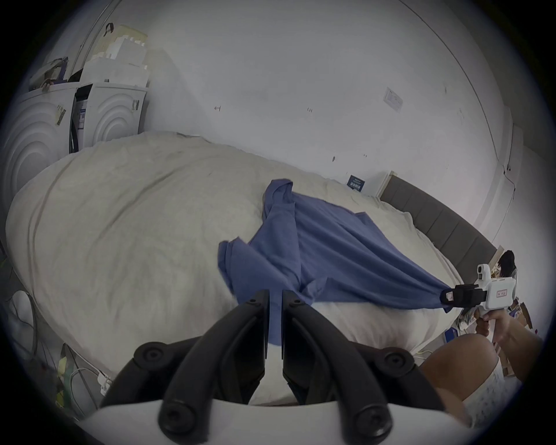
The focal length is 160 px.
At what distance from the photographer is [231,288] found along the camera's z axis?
19.5 centimetres

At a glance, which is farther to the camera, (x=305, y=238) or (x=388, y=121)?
(x=388, y=121)

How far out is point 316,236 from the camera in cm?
36.1

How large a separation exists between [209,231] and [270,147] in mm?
1045

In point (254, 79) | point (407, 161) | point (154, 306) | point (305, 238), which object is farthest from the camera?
point (407, 161)

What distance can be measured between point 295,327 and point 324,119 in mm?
1337

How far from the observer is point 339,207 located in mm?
580

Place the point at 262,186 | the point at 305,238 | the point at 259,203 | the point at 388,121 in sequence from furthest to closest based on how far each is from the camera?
the point at 388,121 > the point at 262,186 > the point at 259,203 > the point at 305,238

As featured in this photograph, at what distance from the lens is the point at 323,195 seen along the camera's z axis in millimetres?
716

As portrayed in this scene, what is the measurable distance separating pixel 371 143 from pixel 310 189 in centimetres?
96.4

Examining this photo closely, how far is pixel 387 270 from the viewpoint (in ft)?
0.972

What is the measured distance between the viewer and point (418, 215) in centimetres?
89.7

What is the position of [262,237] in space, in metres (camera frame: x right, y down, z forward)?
(-0.028, 0.026, 0.289)

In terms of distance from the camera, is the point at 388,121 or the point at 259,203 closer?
the point at 259,203

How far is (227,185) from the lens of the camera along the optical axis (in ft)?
1.465

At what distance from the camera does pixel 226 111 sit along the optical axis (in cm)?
96.3

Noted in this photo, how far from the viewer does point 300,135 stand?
3.657 feet

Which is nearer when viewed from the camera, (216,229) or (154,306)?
(154,306)

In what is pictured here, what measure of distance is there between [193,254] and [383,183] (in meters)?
1.647

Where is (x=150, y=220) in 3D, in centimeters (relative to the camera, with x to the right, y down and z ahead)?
(-22.0, -0.5, 22.8)

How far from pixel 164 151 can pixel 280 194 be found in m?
0.501

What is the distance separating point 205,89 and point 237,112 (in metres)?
0.318

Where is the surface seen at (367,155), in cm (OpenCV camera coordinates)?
(78.2, -59.2, 122.7)
